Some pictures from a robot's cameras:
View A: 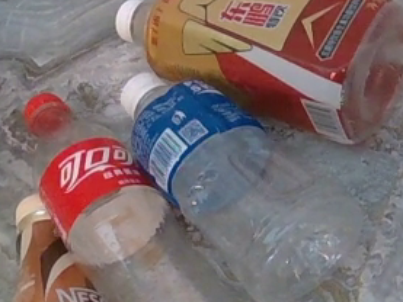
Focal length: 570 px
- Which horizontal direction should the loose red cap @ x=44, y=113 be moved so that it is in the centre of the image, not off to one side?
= right
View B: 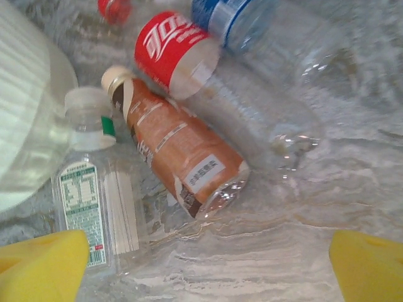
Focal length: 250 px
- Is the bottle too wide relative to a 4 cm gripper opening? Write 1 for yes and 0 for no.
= 1
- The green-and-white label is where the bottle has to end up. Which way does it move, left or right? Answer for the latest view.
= left
